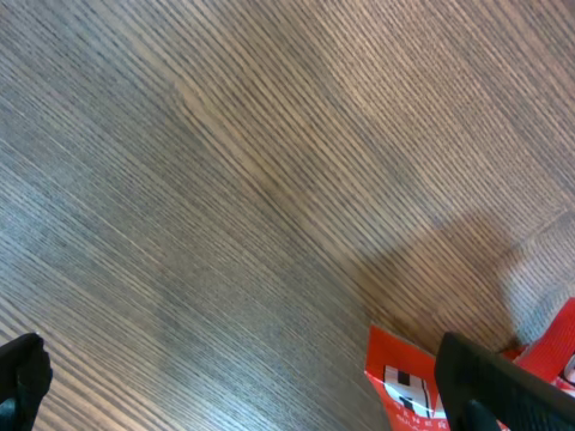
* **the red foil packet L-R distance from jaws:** 131 mm to the right
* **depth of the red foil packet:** 153 mm
